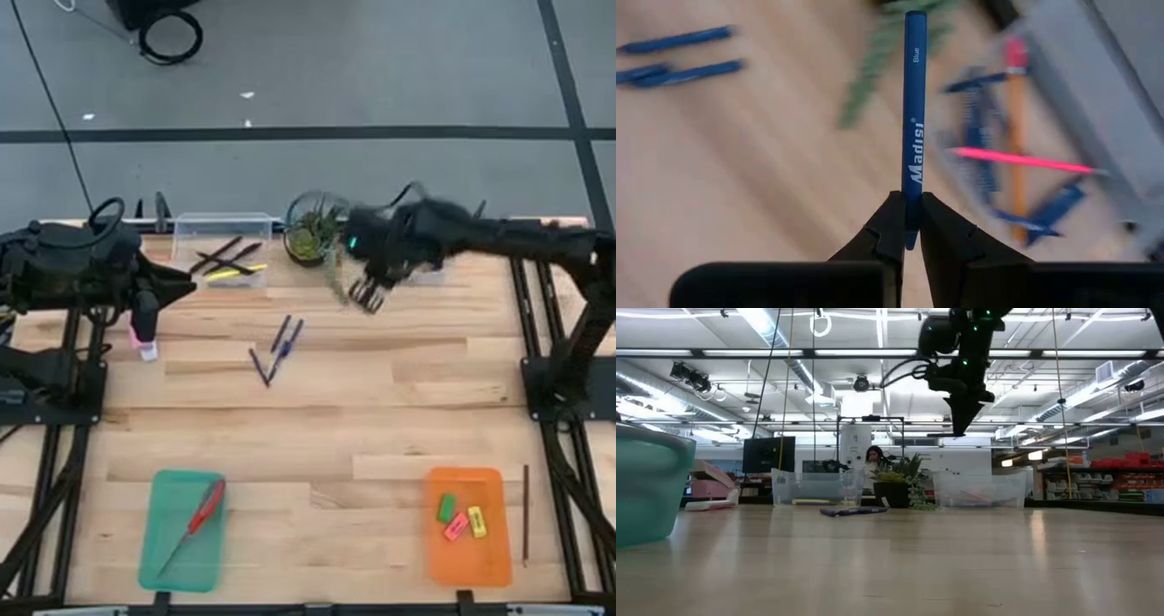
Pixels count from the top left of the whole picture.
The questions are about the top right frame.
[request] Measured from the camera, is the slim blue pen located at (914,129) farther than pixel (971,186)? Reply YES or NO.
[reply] NO
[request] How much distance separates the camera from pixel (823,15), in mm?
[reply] The camera is 241 mm from pixel (823,15).
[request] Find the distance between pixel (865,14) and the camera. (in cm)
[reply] It's roughly 24.7 cm from the lens.
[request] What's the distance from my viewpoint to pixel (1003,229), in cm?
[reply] Depth: 27.6 cm.
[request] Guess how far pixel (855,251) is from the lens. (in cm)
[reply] It's about 6.2 cm away.
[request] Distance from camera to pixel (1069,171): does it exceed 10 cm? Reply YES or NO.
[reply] YES
